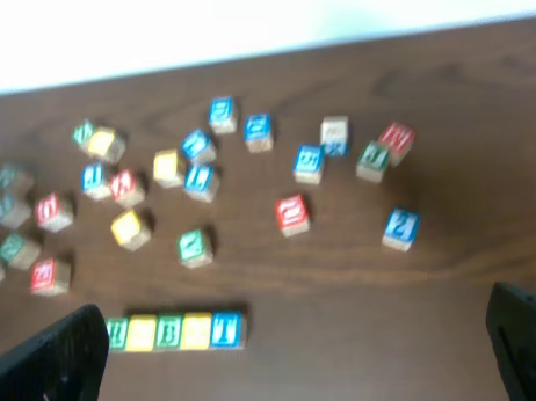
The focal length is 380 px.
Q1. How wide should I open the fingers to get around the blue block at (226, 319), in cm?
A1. 3.0 centimetres or so.

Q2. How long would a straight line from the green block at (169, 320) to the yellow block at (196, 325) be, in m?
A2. 0.031 metres or so.

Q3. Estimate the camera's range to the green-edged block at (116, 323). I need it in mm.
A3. I'd say 401 millimetres.

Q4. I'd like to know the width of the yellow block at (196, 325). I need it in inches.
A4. roughly 1.2 inches

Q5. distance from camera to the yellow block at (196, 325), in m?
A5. Around 0.385 metres.

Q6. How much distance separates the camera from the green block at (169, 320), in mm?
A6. Maybe 392 millimetres.

